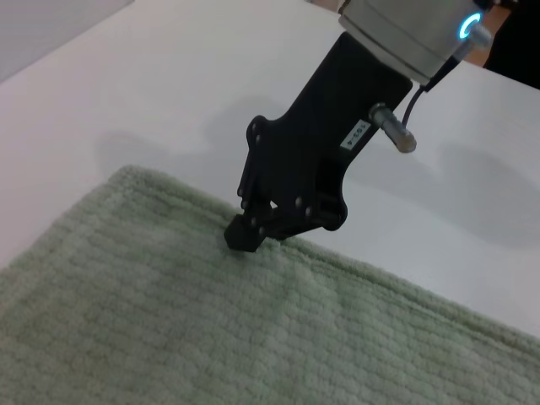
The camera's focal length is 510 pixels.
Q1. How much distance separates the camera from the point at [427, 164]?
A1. 17.6 in.

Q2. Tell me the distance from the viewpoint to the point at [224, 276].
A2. I'd say 12.4 in.

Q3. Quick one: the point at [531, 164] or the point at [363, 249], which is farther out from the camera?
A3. The farther one is the point at [531, 164].

